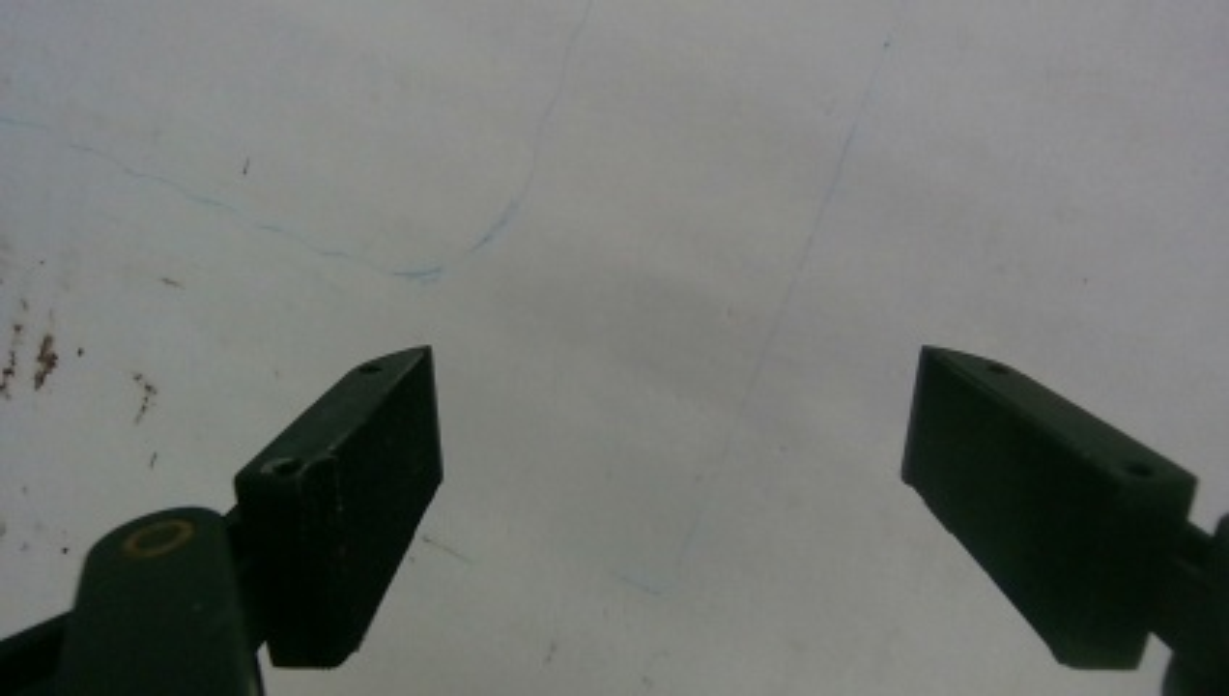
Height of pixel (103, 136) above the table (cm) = 0.0
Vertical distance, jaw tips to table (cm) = 4.7
